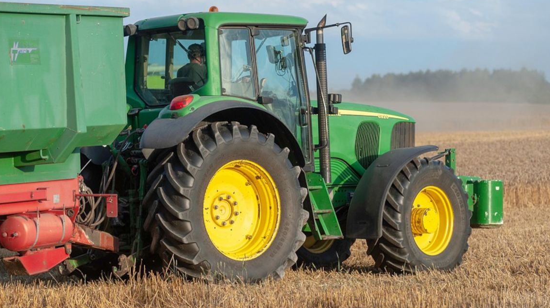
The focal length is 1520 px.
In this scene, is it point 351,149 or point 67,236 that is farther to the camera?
point 351,149

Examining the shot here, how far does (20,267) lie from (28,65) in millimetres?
1562

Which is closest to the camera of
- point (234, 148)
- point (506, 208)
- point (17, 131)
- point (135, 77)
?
point (17, 131)

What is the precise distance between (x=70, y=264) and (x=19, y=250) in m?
2.32

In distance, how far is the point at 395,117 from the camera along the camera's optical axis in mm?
17235

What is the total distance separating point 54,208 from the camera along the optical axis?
10.7 metres

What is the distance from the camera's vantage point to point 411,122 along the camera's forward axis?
17594 mm

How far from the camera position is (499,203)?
17.2 metres

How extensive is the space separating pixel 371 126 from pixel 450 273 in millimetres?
2858

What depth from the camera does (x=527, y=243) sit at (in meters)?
18.2

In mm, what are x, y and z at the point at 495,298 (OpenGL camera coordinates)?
(1560, -1020, -10771)

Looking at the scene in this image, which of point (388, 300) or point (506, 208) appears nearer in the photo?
point (388, 300)

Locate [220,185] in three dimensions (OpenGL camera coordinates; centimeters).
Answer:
(-43, -25, -1216)

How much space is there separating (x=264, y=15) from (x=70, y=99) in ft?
12.7

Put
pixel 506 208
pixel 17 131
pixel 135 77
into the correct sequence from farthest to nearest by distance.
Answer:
1. pixel 506 208
2. pixel 135 77
3. pixel 17 131

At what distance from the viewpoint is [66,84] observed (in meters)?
10.2

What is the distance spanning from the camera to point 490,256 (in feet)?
54.4

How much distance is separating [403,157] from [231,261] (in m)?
3.50

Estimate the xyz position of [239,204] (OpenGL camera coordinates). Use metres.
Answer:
(-0.29, -0.41, -12.37)

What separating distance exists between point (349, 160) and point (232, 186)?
3830mm

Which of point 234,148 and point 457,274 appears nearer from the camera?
point 234,148

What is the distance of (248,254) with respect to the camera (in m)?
12.4

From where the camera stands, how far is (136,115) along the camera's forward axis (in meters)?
13.3
